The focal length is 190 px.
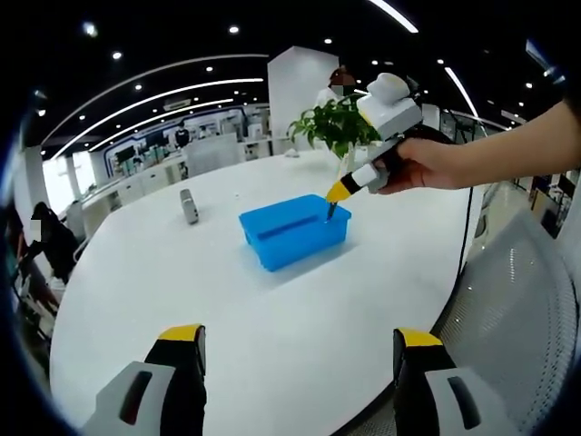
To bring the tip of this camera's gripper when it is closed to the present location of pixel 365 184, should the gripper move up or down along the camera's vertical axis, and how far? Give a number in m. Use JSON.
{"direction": "up", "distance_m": 0.121}

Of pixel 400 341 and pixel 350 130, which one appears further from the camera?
pixel 350 130

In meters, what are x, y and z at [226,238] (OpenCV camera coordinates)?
(-0.153, 0.009, 0.376)

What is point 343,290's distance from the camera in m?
0.252

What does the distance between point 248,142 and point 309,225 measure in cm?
244.6

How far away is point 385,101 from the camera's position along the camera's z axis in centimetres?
16.8

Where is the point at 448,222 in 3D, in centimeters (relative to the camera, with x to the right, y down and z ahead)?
(37.2, -2.8, 38.0)

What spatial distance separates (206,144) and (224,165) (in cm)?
24.8

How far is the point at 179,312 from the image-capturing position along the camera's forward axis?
22.0 cm

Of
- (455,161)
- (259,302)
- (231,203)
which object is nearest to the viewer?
(455,161)

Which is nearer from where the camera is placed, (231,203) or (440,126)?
(231,203)

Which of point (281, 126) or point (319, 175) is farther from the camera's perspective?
point (281, 126)

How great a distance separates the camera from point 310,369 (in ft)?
0.531

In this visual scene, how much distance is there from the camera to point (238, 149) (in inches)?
58.71

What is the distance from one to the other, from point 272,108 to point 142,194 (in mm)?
2597

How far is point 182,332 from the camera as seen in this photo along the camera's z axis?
3.15 inches

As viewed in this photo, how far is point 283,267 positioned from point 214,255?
138 mm

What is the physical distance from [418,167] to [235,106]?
16.832 feet

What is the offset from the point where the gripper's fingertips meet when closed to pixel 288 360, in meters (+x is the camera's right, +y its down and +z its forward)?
(-0.017, 0.075, 0.057)

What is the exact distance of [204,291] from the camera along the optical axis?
25.7 cm

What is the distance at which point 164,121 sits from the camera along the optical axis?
3260mm

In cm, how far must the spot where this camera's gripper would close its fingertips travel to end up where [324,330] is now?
10.4

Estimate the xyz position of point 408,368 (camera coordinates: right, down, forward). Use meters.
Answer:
(0.048, 0.060, 0.061)

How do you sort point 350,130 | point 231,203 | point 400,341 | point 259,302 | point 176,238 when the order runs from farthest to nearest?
1. point 350,130
2. point 231,203
3. point 176,238
4. point 259,302
5. point 400,341

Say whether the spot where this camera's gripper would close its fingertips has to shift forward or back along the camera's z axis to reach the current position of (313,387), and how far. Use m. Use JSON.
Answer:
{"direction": "forward", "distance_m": 0.029}

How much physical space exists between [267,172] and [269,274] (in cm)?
61.7

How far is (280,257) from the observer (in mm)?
283
